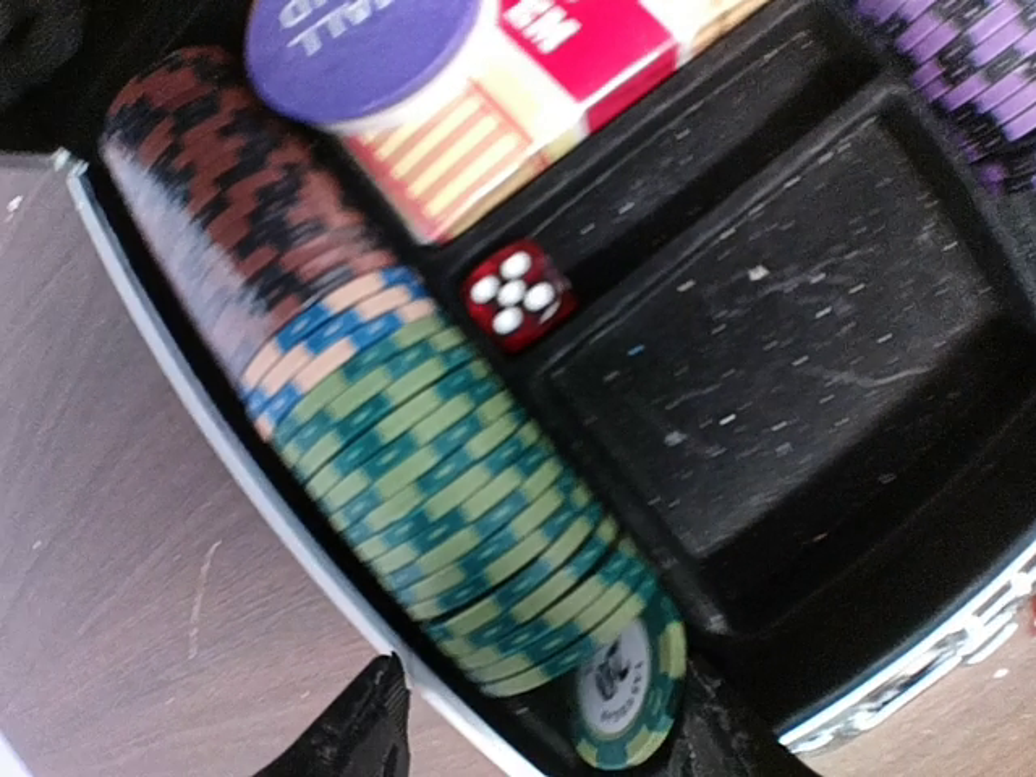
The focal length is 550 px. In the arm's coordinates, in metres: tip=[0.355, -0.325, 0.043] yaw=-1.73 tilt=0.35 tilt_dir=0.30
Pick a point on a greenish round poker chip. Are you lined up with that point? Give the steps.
Greenish round poker chip: at (632, 683)
Where the gripper would land: (558, 615)
Gap right in the image ≈ 0.017 m
Gap up in the image ≈ 0.002 m
Image right, in the arm's axes = (cos(yaw), sin(yaw)) = (cos(-1.73), sin(-1.73)) = (-0.159, -0.987)
Image up, in the arm's axes = (-sin(yaw), cos(yaw)) = (0.987, -0.159)
Move = gap right × image right + gap up × image up = 0.017 × (-0.159, -0.987) + 0.002 × (0.987, -0.159) = (-0.001, -0.017) m
Target = tip + move = (0.355, -0.325) + (-0.001, -0.017) = (0.354, -0.342) m
Length of the move = √((-0.001)² + (-0.017)²) = 0.017 m
Lined up (within 0.02 m)? 0.017 < 0.02, so yes
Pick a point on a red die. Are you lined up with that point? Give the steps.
Red die: at (520, 298)
Where the gripper would land: (558, 615)
Gap right in the image ≈ -0.005 m
Gap up in the image ≈ 0.071 m
Image right, in the arm's axes = (cos(yaw), sin(yaw)) = (cos(-1.73), sin(-1.73)) = (-0.159, -0.987)
Image up, in the arm's axes = (-sin(yaw), cos(yaw)) = (0.987, -0.159)
Move = gap right × image right + gap up × image up = -0.005 × (-0.159, -0.987) + 0.071 × (0.987, -0.159) = (0.071, -0.006) m
Target = tip + move = (0.355, -0.325) + (0.071, -0.006) = (0.426, -0.331) m
Length of the move = √(0.071² + (-0.006)²) = 0.071 m
Lined up (within 0.02 m)? 0.071 ≥ 0.02, so no
